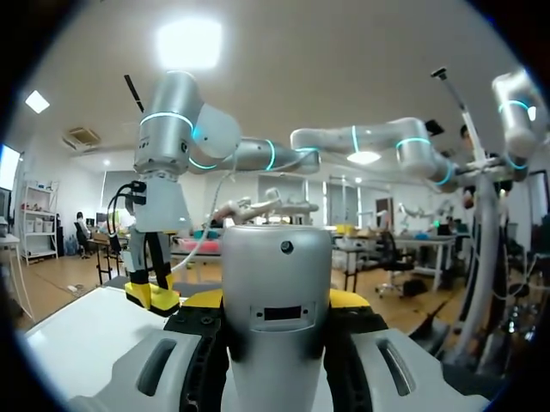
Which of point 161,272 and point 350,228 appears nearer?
point 161,272

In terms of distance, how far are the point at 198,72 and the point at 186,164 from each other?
2121 mm

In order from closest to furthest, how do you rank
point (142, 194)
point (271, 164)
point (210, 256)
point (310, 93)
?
point (142, 194), point (271, 164), point (210, 256), point (310, 93)

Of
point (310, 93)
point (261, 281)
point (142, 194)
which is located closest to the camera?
point (261, 281)

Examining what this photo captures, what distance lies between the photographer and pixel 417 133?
0.394m

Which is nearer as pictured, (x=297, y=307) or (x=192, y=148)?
(x=297, y=307)

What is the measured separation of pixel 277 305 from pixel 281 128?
3.213 metres

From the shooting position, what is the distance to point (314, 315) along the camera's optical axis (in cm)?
7.0

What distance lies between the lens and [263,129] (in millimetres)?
2945

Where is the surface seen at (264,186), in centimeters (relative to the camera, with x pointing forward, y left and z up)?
(507.7, 42.1, 71.9)

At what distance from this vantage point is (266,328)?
2.58 inches

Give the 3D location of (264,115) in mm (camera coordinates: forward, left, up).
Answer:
(2530, 232, 1500)

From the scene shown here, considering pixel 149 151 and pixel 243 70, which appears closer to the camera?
pixel 149 151

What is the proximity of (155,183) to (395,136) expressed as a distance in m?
0.624

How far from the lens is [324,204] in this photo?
5.586m

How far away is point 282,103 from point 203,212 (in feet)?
11.211

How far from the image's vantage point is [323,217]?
5538 millimetres

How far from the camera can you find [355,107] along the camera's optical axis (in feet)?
7.041

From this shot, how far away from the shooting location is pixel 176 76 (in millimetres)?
210

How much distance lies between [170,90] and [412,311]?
244.9cm

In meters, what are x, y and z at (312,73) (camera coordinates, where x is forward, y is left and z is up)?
(1.605, -0.377, 1.583)

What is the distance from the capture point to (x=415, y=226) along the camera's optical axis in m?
3.119

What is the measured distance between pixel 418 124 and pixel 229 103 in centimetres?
247.2
